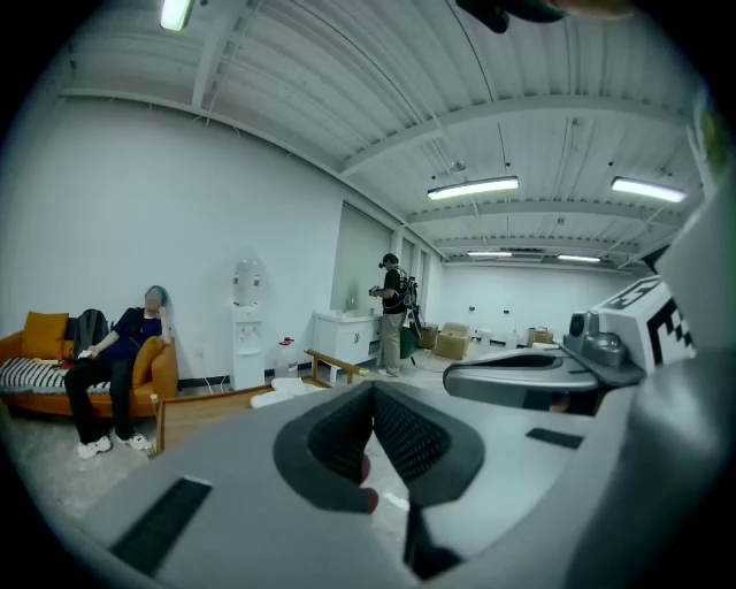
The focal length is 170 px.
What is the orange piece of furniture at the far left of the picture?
It is a sofa with orange cushions.
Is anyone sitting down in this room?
Yes, a person is sitting on the sofa at the left.
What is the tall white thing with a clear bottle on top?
It is a water dispenser.
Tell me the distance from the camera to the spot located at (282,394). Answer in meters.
around 0.59 metres
